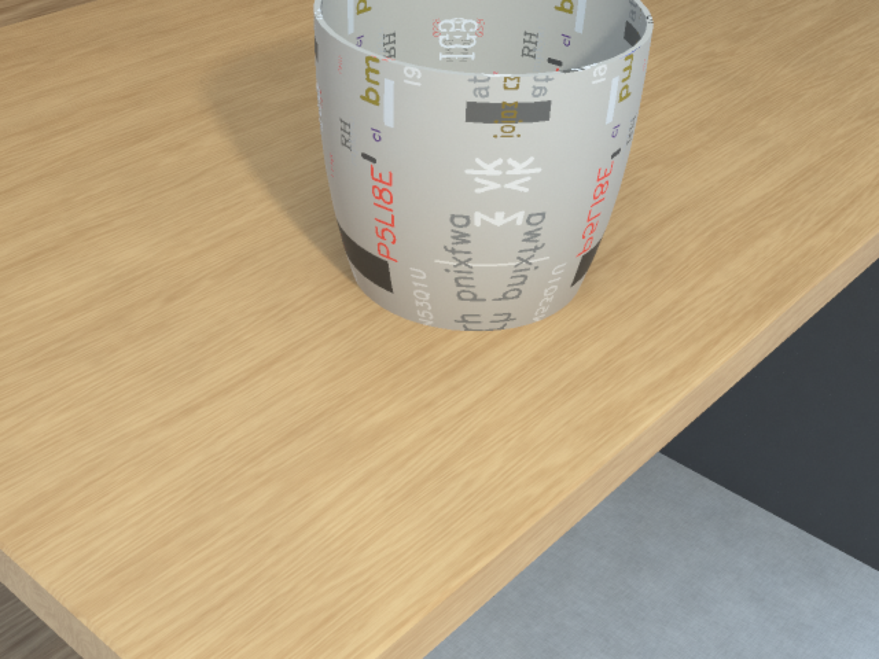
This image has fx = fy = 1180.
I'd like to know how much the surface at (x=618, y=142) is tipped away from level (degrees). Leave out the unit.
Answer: 86
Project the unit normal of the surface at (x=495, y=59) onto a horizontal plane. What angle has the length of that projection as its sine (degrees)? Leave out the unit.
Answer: 86
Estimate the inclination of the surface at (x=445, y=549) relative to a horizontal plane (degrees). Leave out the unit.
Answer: 0
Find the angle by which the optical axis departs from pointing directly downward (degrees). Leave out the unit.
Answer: 55
